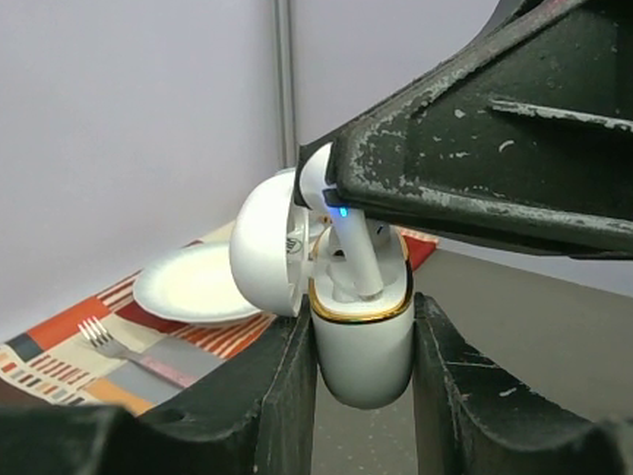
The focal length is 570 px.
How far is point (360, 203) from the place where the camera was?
0.106 m

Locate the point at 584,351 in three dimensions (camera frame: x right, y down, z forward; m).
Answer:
(0.301, 0.129, 0.620)

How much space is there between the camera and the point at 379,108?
0.357ft

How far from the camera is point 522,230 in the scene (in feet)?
0.367

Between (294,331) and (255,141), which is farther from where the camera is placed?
(255,141)

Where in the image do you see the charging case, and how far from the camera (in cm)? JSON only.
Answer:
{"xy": [363, 352], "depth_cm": 11.5}

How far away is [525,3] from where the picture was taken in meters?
0.152

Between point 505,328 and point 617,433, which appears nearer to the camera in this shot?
point 617,433

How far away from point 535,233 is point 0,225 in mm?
700

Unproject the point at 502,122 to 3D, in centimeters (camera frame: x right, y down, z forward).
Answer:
(3.8, -2.4, 11.4)

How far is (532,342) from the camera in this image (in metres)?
0.639

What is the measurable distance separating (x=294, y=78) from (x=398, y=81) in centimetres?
20.7

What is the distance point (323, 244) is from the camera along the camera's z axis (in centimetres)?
12.6

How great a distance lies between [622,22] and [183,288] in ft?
2.216

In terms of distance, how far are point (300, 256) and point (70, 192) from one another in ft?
2.284

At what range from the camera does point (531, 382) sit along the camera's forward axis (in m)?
0.578

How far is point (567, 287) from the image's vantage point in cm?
75.0

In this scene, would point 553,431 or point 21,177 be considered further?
point 21,177
